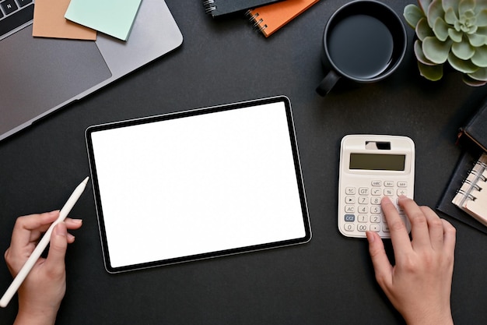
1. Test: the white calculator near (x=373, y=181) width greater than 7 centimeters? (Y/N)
Y.
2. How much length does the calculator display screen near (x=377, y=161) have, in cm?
Around 6.5 centimeters.
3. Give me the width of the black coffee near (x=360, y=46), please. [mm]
Around 78 millimeters.
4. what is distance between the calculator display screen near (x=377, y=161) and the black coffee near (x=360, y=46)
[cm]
Around 13.8 centimeters.
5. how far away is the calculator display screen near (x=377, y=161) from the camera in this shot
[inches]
Around 32.6 inches.
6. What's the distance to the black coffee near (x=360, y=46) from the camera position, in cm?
Around 79.9 centimeters.
